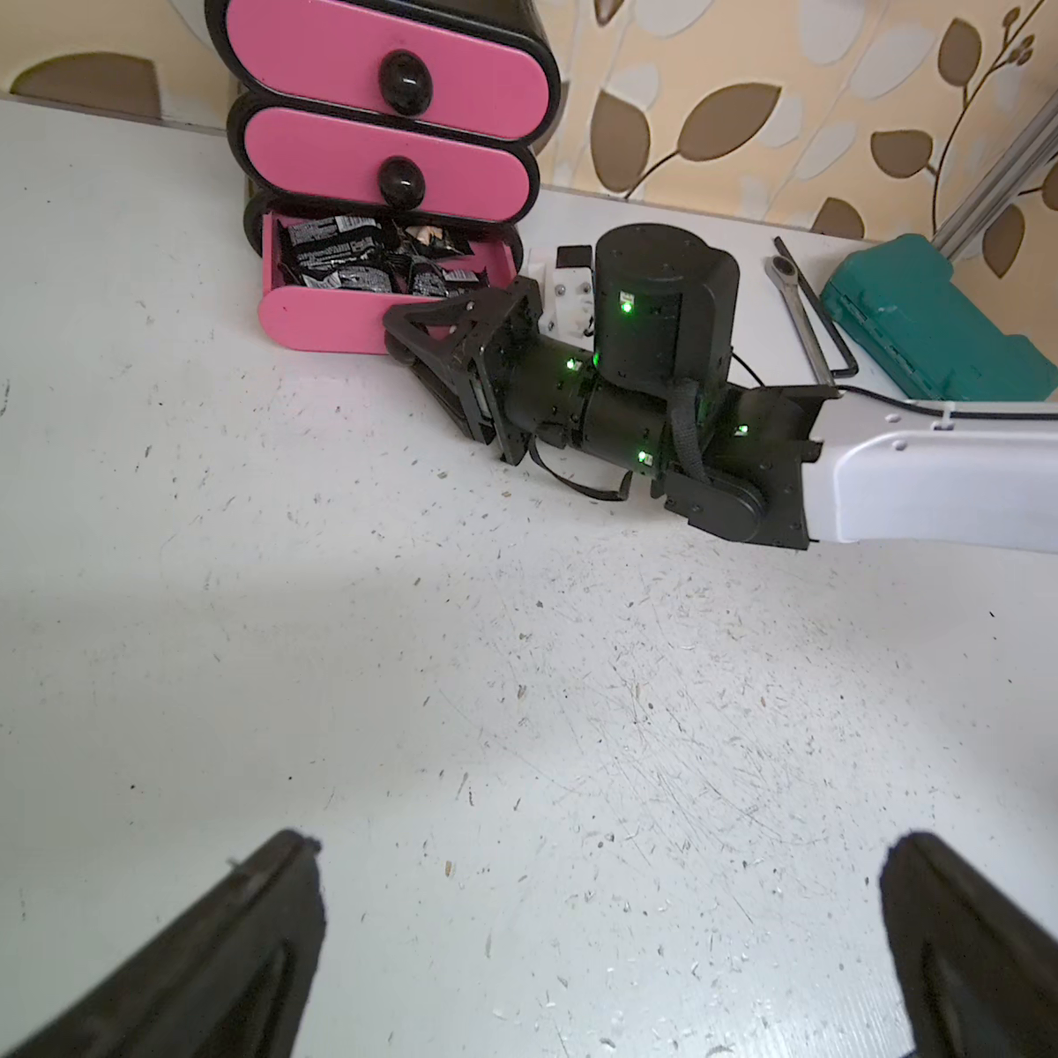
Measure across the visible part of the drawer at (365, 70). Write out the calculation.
Physical size ≈ 18.5 cm
Edge pixels: (233, 70), (556, 70)
Size in the image = 556 - 233 = 323 px
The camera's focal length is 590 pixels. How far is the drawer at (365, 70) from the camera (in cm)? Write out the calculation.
Depth = focal length * physical size / size in the image = 590 * 18.5 / 323 = 33.8 cm
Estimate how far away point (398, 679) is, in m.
0.337
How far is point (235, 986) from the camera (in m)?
0.077
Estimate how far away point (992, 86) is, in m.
0.685
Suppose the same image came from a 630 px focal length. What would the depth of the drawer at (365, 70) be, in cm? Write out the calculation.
Depth = focal length * physical size / size in the image = 630 * 18.5 / 323 = 36.1 cm
